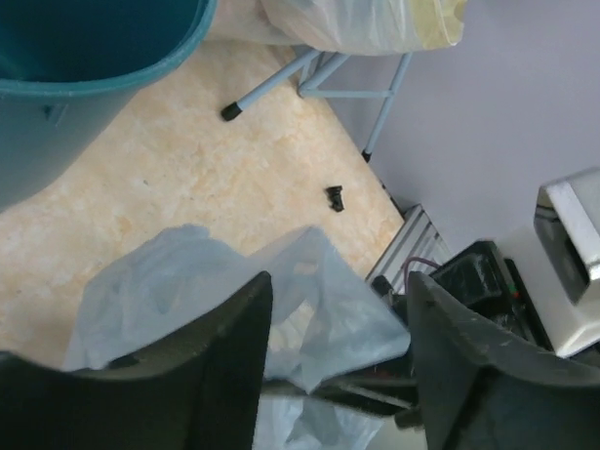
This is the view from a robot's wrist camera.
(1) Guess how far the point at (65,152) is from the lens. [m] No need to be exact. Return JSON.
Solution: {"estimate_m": 0.29}
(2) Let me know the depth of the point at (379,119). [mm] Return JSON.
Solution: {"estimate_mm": 720}
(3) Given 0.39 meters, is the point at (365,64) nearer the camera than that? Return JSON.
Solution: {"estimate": false}
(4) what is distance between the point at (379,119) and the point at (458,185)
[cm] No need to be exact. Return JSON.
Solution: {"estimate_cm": 20}
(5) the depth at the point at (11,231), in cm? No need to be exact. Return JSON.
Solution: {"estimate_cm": 41}
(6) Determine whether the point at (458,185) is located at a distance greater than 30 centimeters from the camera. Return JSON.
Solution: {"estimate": true}
